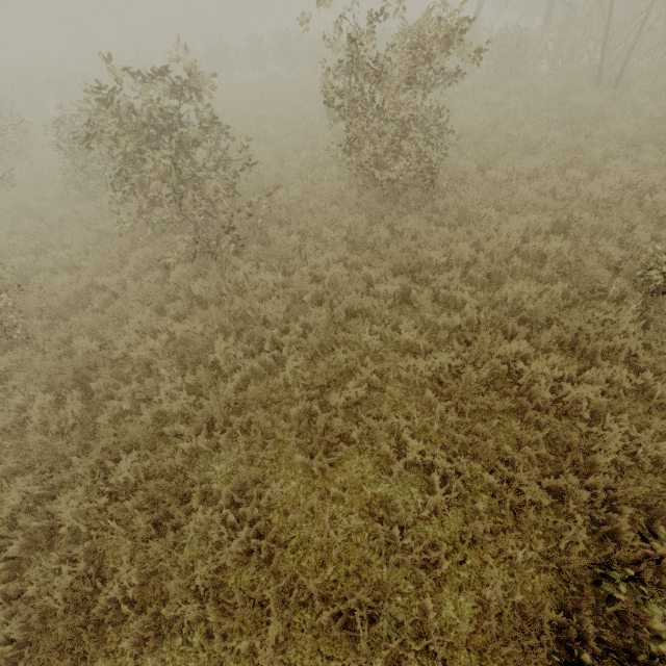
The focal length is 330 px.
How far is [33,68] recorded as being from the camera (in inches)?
964

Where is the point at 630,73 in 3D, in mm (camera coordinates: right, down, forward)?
(10142, -8863, 11367)

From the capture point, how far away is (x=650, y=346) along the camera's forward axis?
16.7ft

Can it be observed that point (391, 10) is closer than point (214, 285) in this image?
No

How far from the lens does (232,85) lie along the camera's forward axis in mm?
17516

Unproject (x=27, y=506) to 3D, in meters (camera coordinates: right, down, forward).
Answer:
(-4.32, 2.45, 4.71)

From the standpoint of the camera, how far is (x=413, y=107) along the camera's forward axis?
22.0 ft

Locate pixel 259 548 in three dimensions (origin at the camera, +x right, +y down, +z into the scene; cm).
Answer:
(-90, 265, 408)

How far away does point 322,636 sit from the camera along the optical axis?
11.7 feet

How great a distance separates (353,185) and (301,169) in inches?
74.9

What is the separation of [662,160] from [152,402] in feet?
41.3

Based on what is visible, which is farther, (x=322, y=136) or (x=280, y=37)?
(x=280, y=37)

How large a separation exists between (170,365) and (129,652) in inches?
150

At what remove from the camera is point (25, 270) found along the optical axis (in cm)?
839

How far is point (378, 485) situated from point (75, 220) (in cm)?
1111

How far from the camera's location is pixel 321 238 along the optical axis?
8.05m

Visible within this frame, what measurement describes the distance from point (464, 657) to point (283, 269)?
22.1ft

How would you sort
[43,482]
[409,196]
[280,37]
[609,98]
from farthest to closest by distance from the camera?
[280,37]
[609,98]
[409,196]
[43,482]

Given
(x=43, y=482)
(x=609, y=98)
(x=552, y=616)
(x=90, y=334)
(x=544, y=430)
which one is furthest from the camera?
(x=609, y=98)

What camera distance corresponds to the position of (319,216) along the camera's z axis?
306 inches

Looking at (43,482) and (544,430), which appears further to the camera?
(43,482)

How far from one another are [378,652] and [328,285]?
5.39 meters

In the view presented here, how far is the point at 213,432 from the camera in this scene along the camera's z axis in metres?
5.05
